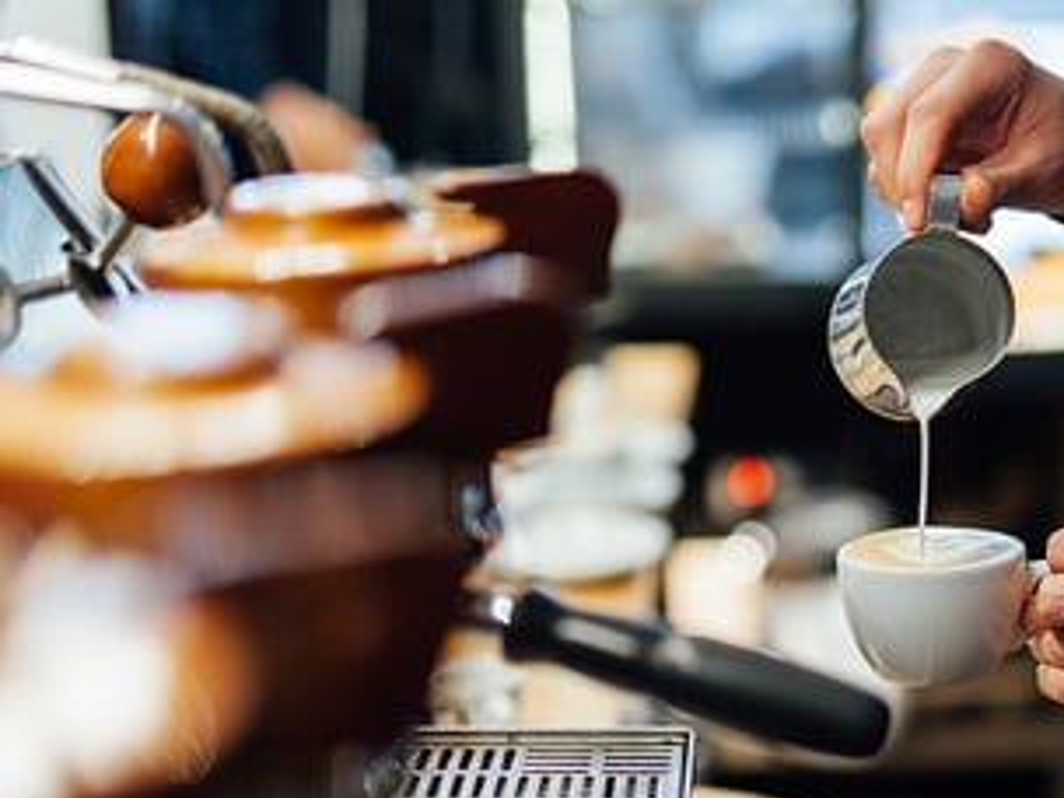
Of the two, point (264, 236) and point (540, 754), the one nearest the camera is point (264, 236).
Out of point (960, 89) and point (134, 474), the one further from the camera is point (960, 89).
Seen from the camera, the white ceramic cup @ (936, 600) lies at a depth of 1.5 metres.
The distance of the white ceramic cup @ (936, 600) from point (960, 89) is about 0.3 metres.
